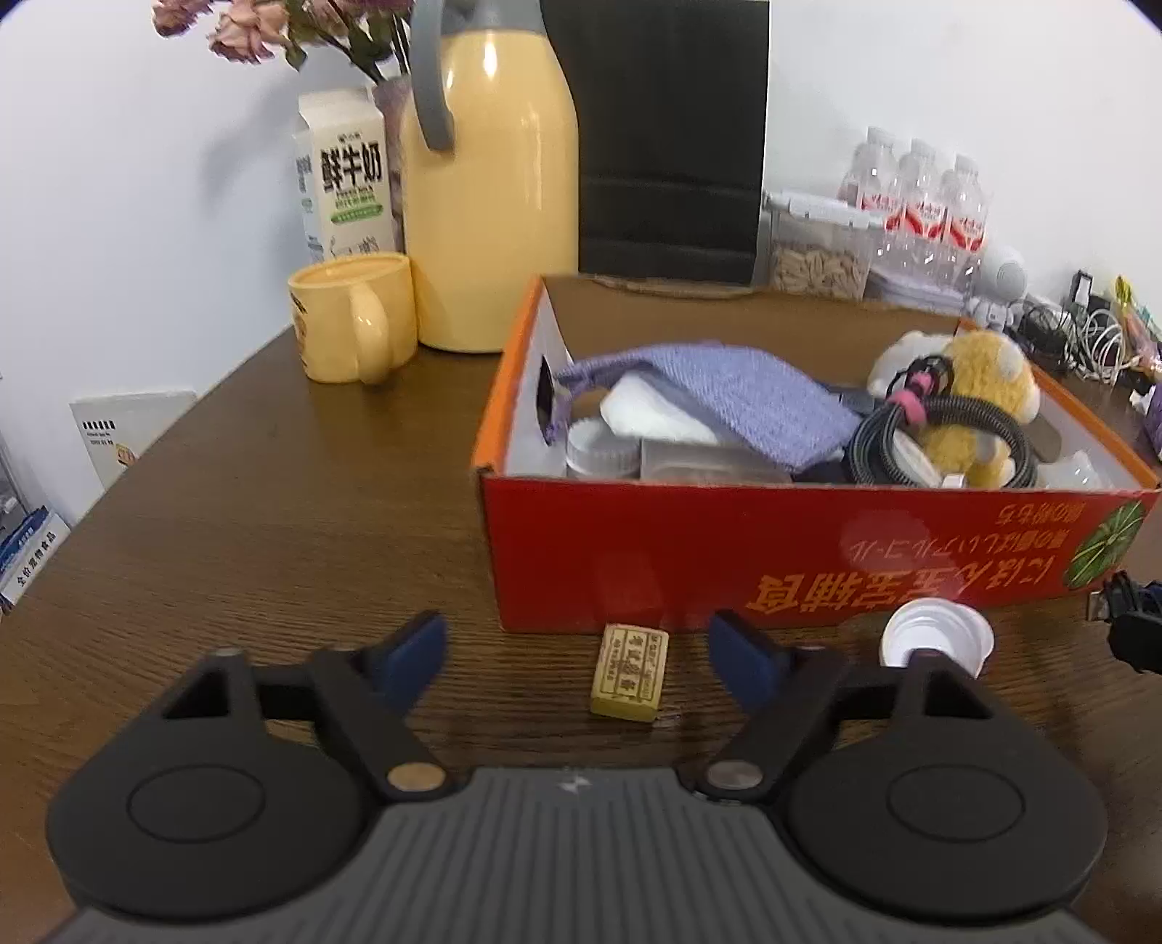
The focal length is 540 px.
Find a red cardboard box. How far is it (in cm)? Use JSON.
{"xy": [799, 559], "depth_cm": 16.3}
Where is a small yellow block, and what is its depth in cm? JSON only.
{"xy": [630, 669], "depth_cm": 16.5}
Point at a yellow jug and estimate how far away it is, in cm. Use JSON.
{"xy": [494, 181], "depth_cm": 32.9}
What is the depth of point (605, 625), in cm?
18.5
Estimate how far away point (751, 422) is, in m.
0.203
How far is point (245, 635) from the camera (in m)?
0.183
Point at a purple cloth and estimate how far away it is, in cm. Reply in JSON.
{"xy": [734, 392], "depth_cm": 21.7}
